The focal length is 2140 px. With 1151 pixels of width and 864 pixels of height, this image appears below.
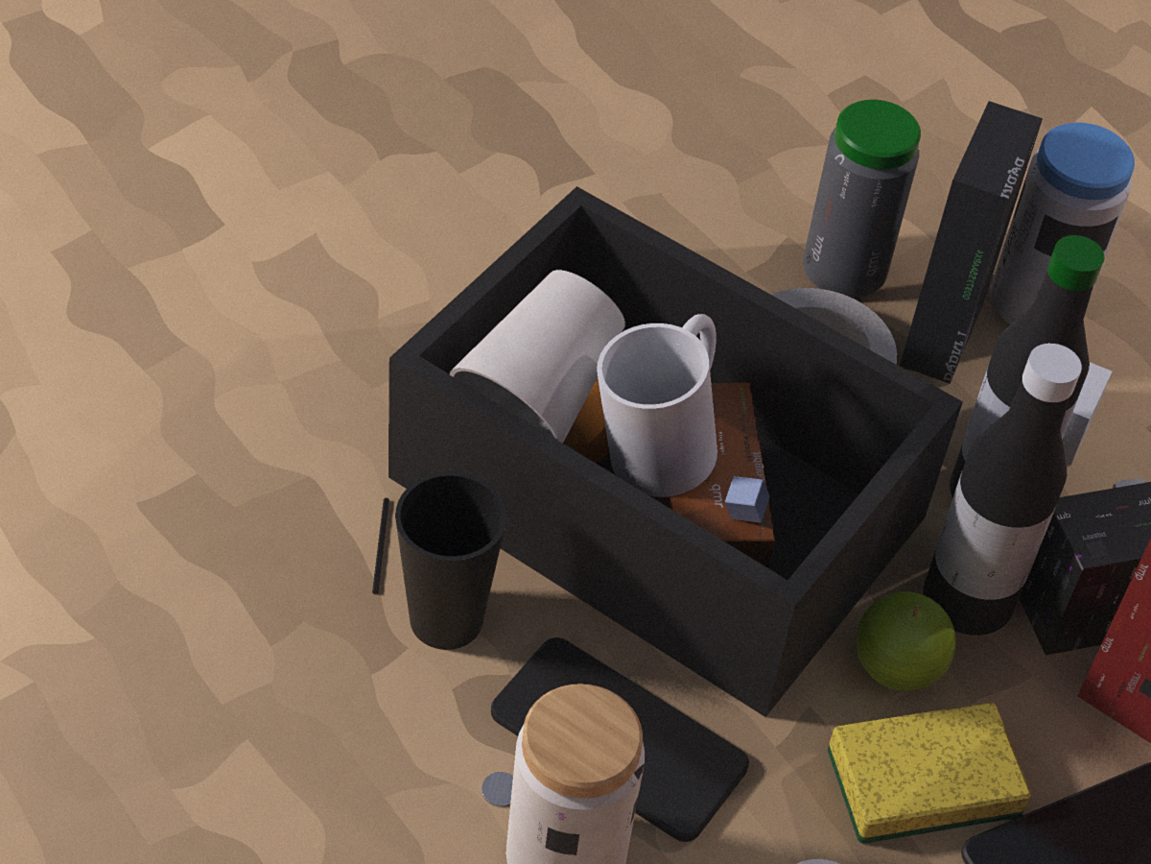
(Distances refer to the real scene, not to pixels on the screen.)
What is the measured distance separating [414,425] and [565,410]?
0.373ft

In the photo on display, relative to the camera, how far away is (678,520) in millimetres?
1267

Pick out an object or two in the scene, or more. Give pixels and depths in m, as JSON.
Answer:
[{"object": "coin", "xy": [498, 789], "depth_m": 1.277}]

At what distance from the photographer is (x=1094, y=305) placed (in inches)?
61.94

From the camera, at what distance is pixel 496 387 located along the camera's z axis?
1.360 meters

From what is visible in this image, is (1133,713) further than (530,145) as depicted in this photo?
No

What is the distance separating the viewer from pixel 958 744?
4.241ft

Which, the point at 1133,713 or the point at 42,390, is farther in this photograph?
the point at 42,390

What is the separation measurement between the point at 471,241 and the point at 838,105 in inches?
13.12

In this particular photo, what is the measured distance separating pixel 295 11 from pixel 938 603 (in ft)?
2.390

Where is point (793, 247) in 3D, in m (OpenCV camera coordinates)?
(0.162, -0.137, 1.589)

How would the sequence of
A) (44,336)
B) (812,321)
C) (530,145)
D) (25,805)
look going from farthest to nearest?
(530,145) → (44,336) → (812,321) → (25,805)

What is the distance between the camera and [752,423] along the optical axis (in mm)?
1377

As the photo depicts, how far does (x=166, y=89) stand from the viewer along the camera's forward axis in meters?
1.649

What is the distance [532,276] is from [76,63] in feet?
1.536

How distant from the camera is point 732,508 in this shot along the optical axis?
1315 mm

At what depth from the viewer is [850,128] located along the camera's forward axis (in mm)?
1463

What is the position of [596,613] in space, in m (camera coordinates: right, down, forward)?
(0.013, 0.116, 1.366)
